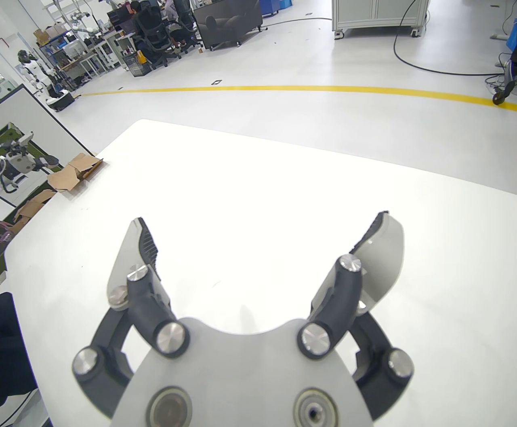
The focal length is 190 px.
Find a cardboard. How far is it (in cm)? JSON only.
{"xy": [78, 169], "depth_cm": 56.8}
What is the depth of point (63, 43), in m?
3.191
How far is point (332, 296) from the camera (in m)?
0.067
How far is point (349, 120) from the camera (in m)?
1.322
